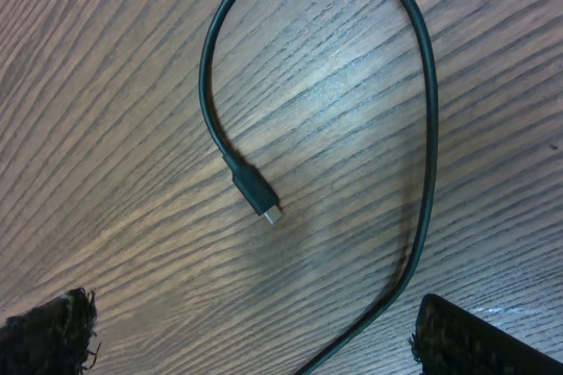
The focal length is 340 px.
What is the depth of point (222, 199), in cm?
18.0
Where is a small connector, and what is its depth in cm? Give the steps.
Pixel: (249, 181)
Endpoints: (232, 158), (278, 219)
Size in the image = sqrt((278 - 232)**2 + (219 - 158)**2) = 76 px
True size ~ 3.8 cm
Distance from the camera = focal length * true size / size in the image = 340 * 3.8 / 76 = 17.0 cm
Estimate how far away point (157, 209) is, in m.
0.195
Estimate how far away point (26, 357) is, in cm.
6.7
